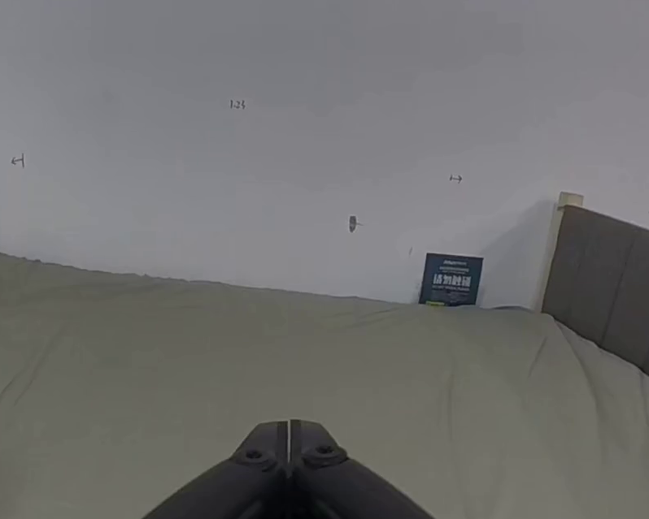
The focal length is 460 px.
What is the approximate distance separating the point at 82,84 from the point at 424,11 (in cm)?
95.3

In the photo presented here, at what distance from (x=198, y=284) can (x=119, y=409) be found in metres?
0.566

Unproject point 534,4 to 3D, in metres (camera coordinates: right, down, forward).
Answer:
(0.620, -0.719, 1.110)

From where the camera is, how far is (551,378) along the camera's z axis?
80.9 centimetres

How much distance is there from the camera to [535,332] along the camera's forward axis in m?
1.024

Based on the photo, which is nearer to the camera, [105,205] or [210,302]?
[210,302]

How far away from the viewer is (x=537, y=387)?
2.544ft

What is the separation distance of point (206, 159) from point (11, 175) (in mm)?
605

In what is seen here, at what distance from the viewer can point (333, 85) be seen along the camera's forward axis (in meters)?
1.141

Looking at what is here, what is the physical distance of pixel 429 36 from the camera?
3.683 ft

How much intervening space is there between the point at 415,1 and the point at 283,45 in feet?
1.244

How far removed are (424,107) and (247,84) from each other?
47.3 centimetres

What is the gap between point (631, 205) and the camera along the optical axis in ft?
4.226

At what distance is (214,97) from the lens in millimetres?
1124

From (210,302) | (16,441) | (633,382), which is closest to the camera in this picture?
(16,441)

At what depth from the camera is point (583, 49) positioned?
3.768 ft

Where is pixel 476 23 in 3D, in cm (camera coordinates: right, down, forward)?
(43.1, -63.9, 112.0)

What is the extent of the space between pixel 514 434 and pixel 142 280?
0.885m

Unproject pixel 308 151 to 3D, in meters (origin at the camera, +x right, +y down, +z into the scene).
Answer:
(-0.040, -0.282, 1.181)

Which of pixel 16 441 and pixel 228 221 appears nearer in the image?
pixel 16 441

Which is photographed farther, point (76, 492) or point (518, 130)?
point (518, 130)

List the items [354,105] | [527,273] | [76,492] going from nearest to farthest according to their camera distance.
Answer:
[76,492]
[354,105]
[527,273]

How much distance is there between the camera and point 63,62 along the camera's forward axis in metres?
1.059
